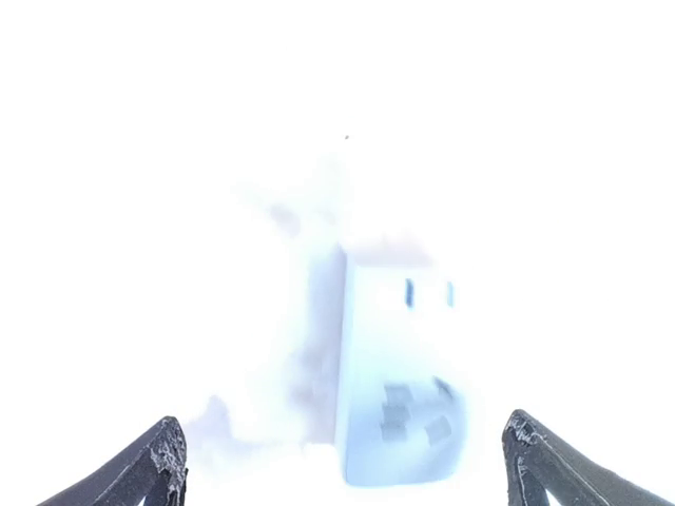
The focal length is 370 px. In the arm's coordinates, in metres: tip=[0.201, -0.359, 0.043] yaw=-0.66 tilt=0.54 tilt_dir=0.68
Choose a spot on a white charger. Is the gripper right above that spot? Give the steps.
White charger: pixel (402, 416)
Going straight down, the gripper lands at: (329, 400)
Gap right in the image ≈ 0.019 m
Gap up in the image ≈ 0.002 m
Image right, in the arm's axes = (cos(yaw), sin(yaw)) = (cos(-0.66), sin(-0.66)) = (0.790, -0.613)
Image up, in the arm's axes = (-sin(yaw), cos(yaw)) = (0.613, 0.790)
Move = gap right × image right + gap up × image up = 0.019 × (0.790, -0.613) + 0.002 × (0.613, 0.790) = (0.016, -0.010) m
Goal = tip + move = (0.201, -0.359) + (0.016, -0.010) = (0.217, -0.369) m
Length of the move = √(0.016² + (-0.010)²) = 0.019 m
Lined up (within 0.02 m)? 0.019 < 0.02, so yes
